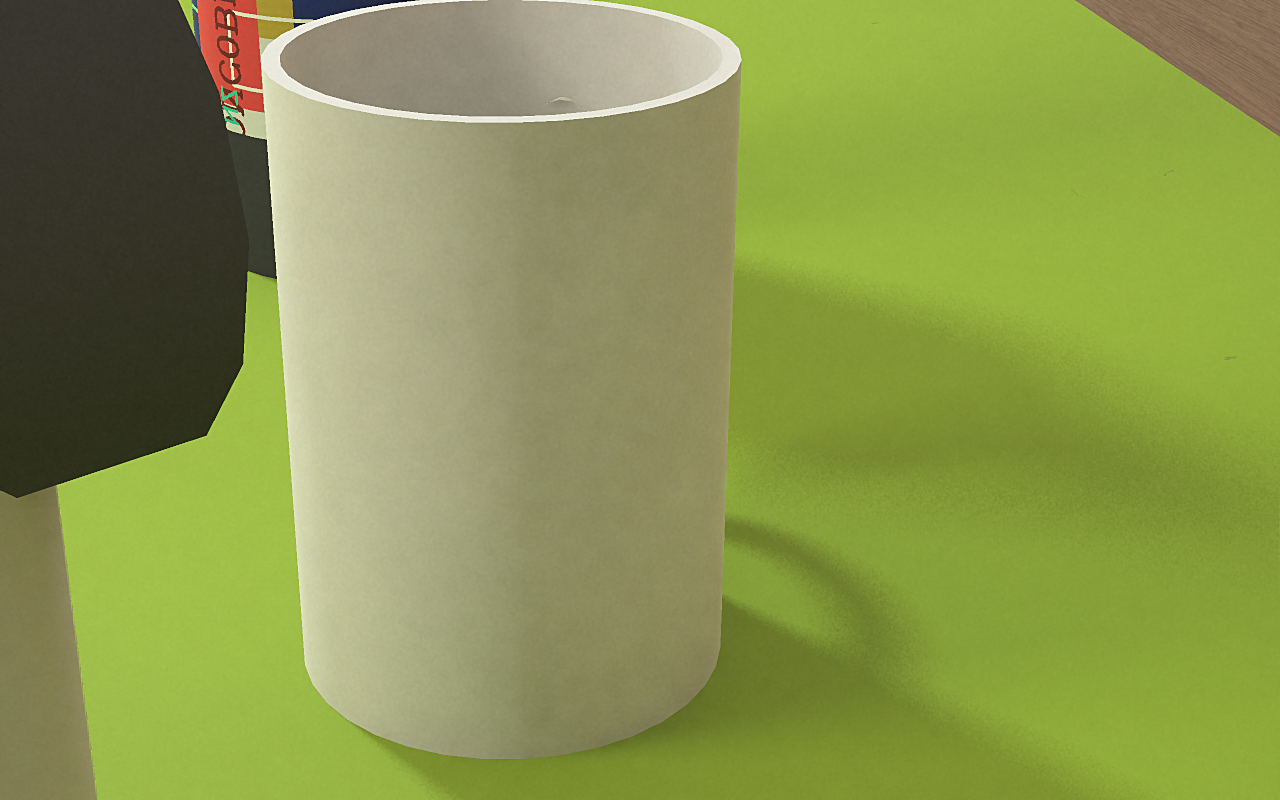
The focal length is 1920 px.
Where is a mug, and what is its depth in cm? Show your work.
Pixel: (506, 363)
Edge pixels: (284, 379), (729, 379)
Apparent span = 729 - 284 = 445 px
Actual span ≈ 7.5 cm
Distance = focal length × actual span / apparent span = 1920 × 7.5 / 445 = 32.4 cm
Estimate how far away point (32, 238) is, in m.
0.160
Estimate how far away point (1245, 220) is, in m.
0.583
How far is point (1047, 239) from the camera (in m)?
0.566
